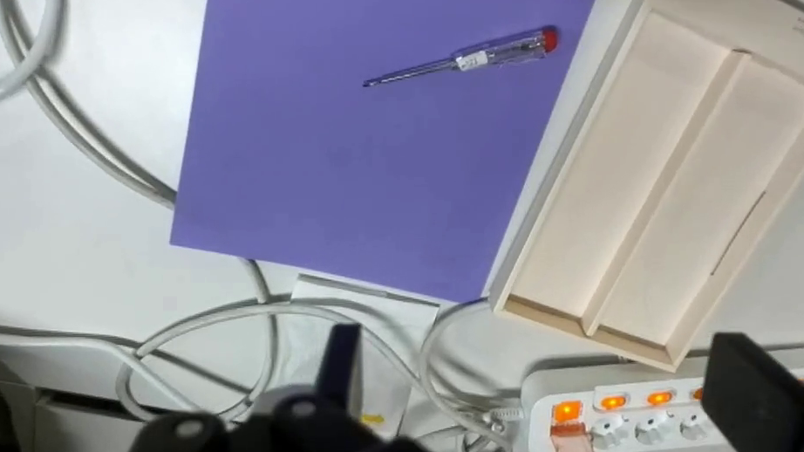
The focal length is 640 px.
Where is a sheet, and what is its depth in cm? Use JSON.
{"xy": [344, 172], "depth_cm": 49.5}
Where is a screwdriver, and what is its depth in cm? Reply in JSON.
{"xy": [475, 60], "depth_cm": 45.4}
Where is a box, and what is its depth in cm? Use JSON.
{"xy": [763, 26], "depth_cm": 44.8}
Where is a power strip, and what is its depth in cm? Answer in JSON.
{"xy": [675, 400], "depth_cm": 58.8}
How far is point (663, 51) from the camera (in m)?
0.468
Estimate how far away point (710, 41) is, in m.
0.465
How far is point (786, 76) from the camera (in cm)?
47.7
